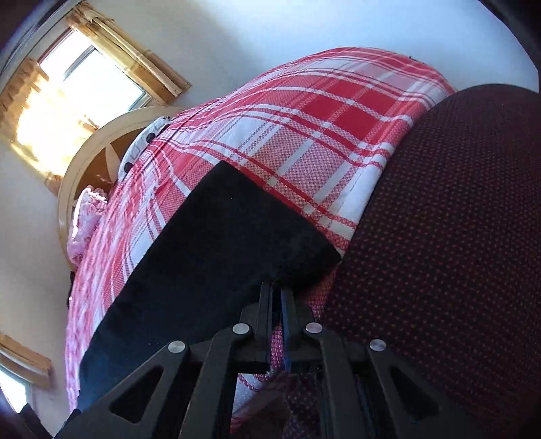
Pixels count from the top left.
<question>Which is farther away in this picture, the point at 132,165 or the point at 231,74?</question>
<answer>point at 231,74</answer>
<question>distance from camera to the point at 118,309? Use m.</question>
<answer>0.16</answer>
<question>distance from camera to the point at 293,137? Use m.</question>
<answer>0.16</answer>
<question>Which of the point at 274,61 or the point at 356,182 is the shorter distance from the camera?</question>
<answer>point at 356,182</answer>
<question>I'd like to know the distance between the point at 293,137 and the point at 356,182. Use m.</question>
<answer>0.07</answer>
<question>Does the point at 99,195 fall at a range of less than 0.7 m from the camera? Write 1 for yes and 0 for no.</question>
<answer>0</answer>
